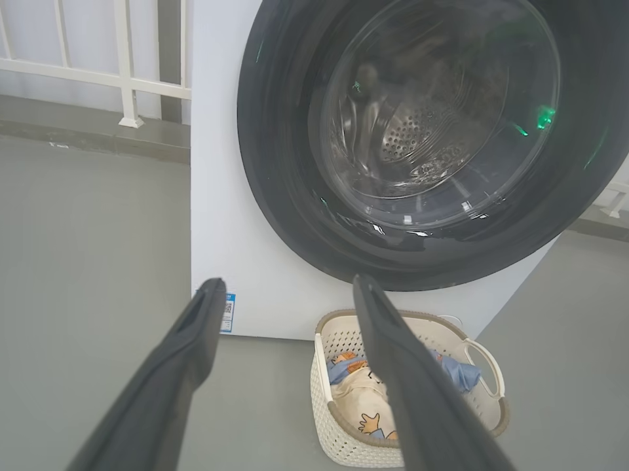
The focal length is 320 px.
Input: What's the depth to the surface at [112, 217] (m)? Format: JSON
Output: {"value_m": 0.810}
Input: distance from camera to the surface at [119, 52] (m)? Format: JSON
Output: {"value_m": 0.929}
Input: Is the surface at [266, 21] or the surface at [55, 107] the nearer one? Format: JSON
Output: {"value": "surface at [266, 21]"}
Input: Which is farther from the spot the photo was taken from, the surface at [565, 273] or the surface at [293, 330]? Format: JSON
Output: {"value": "surface at [565, 273]"}
Input: Checking: how far is the surface at [120, 173] from my camera right now (m)? Format: JSON
Output: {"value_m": 0.982}
